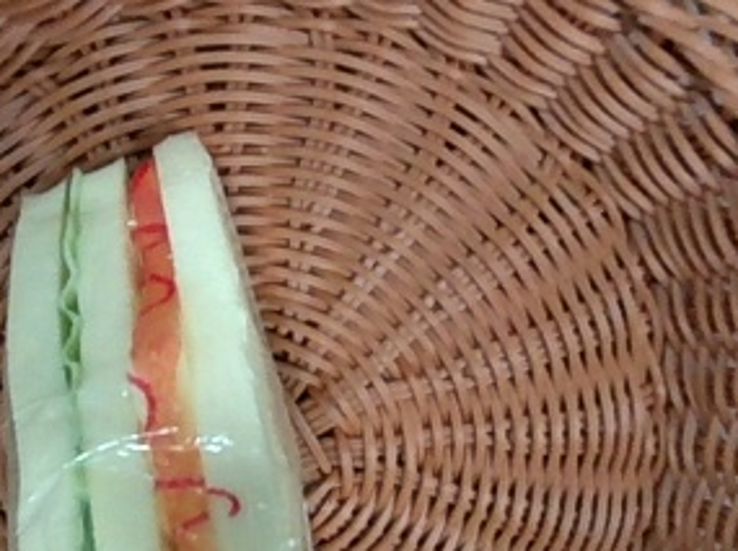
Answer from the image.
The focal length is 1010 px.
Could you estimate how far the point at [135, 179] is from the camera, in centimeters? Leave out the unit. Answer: 21.7
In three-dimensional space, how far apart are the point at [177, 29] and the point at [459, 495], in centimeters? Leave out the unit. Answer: 13.6
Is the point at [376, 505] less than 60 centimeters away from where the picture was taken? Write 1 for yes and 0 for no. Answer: 1
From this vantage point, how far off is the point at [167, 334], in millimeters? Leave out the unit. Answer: 195
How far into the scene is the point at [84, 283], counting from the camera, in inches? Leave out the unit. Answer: 8.0
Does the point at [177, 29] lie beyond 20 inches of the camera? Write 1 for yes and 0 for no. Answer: 0
